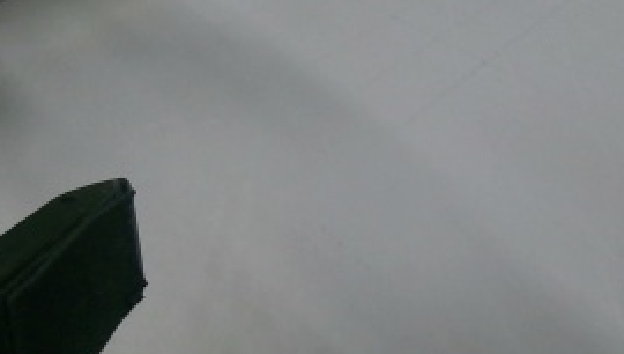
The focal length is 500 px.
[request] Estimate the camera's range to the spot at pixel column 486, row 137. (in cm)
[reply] approx. 21.3 centimeters
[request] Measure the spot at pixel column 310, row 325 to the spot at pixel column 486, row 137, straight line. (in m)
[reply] approx. 0.113 meters
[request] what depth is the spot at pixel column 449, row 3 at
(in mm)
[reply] approx. 288 millimeters
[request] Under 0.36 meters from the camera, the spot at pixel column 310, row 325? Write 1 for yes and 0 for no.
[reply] 1
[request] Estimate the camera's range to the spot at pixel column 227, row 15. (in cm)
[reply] approx. 28.0 centimeters
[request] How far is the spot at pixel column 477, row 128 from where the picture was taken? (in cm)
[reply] approx. 21.7 centimeters
